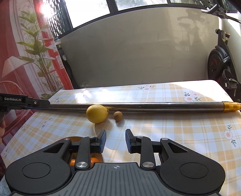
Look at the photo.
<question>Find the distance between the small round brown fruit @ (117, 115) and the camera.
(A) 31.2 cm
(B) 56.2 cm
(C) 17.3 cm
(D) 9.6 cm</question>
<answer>A</answer>
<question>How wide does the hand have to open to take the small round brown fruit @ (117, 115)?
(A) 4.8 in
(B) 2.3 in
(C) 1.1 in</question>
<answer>C</answer>
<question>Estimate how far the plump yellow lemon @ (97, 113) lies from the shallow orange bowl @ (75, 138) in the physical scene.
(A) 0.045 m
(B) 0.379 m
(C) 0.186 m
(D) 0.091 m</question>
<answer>D</answer>
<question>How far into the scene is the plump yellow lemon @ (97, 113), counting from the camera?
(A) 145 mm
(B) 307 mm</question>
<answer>B</answer>
